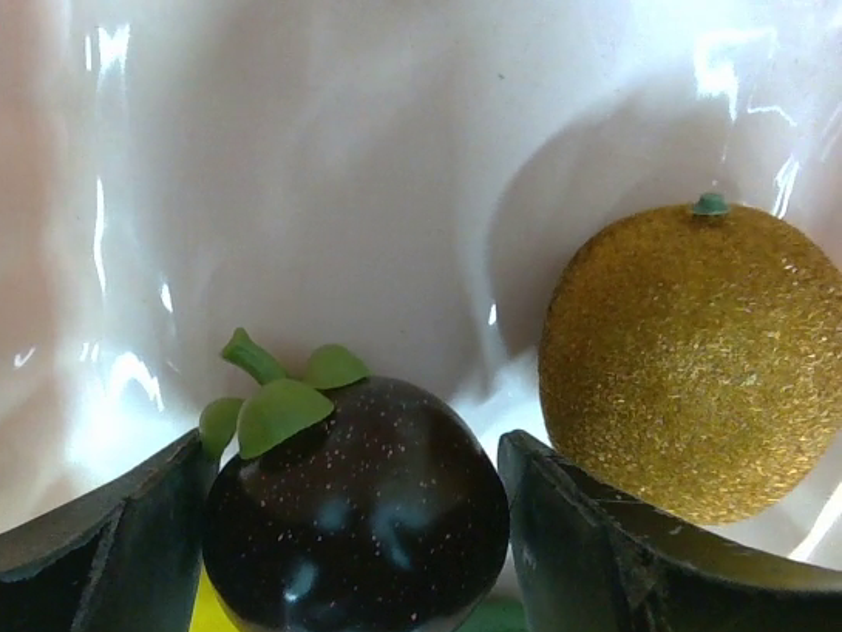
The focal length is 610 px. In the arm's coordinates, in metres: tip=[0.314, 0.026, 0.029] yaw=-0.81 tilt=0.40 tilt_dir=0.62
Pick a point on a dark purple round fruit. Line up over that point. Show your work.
Dark purple round fruit: pixel (356, 541)
Going straight down, the gripper lands at: (359, 446)
Gap right in the picture ≈ -0.002 m
Gap up in the picture ≈ 0.005 m (as if seen from straight overhead; perspective puts the point's pixel below the landing spot)
Picture right, in the arm's axes = (cos(yaw), sin(yaw)) = (cos(-0.81), sin(-0.81)) = (0.689, -0.724)
Picture up, in the arm's axes = (-sin(yaw), cos(yaw)) = (0.724, 0.689)
Move = gap right × picture right + gap up × picture up = -0.002 × (0.689, -0.724) + 0.005 × (0.724, 0.689) = (0.002, 0.005) m
New position = tip + move = (0.314, 0.026) + (0.002, 0.005) = (0.316, 0.031) m
Distance to move = √(0.002² + 0.005²) = 0.005 m
Lined up already (within 0.02 m)? 0.005 < 0.02, so yes
